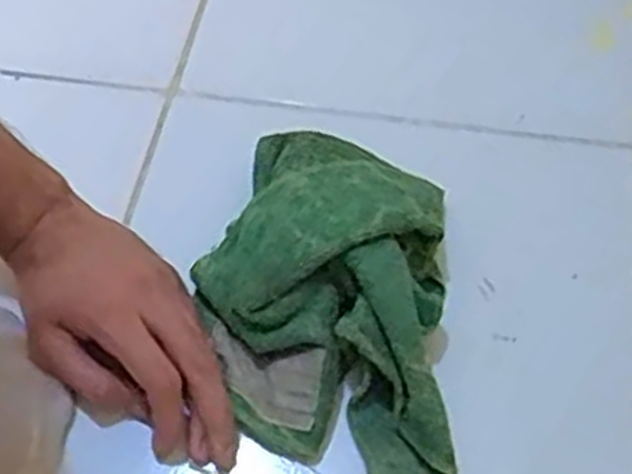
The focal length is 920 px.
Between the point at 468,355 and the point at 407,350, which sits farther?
the point at 468,355

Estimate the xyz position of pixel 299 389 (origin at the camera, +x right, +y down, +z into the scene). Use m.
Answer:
(-0.009, 0.077, 0.473)

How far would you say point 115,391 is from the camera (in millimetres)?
478

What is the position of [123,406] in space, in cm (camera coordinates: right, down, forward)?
(-10.0, 8.8, 48.1)

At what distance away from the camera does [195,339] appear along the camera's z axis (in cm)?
46.7

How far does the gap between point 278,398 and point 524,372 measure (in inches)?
5.24

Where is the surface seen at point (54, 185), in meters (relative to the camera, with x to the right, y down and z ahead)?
(-0.148, -0.029, 0.514)

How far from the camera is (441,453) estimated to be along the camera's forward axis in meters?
0.455

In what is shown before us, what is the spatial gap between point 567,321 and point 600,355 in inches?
0.99

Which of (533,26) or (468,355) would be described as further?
(533,26)

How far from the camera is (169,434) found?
0.469 metres

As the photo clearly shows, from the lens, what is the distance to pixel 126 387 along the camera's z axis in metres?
0.477

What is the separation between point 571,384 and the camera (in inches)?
19.48

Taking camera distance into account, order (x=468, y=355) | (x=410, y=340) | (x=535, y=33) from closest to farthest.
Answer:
(x=410, y=340) → (x=468, y=355) → (x=535, y=33)

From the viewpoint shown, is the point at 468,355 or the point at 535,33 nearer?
the point at 468,355

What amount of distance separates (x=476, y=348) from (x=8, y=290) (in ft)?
0.856

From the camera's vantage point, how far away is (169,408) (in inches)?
18.09

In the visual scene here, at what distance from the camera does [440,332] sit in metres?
0.512

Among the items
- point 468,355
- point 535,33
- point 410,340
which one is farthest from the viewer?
point 535,33

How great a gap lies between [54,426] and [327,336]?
5.90 inches

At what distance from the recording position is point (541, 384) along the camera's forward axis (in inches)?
19.61

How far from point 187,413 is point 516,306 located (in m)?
0.189

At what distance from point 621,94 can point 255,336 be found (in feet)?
1.015
